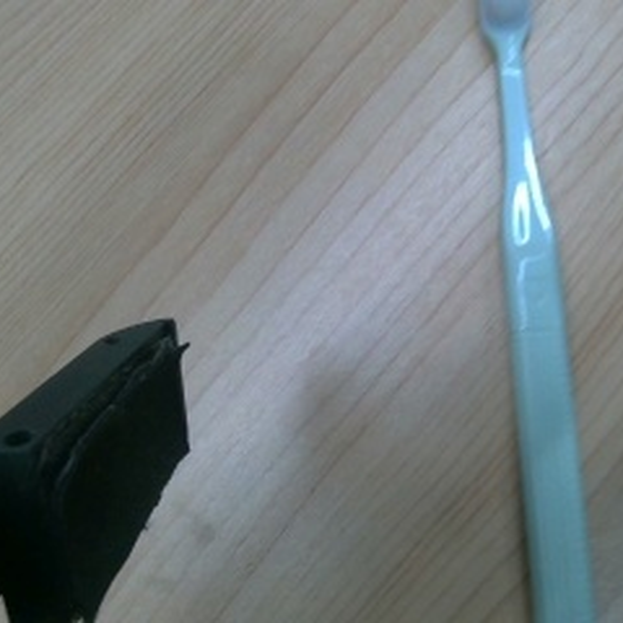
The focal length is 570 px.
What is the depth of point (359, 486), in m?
0.135
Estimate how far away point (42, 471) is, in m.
0.059
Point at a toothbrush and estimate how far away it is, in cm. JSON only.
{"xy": [538, 338], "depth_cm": 12.9}
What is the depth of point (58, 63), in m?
0.162
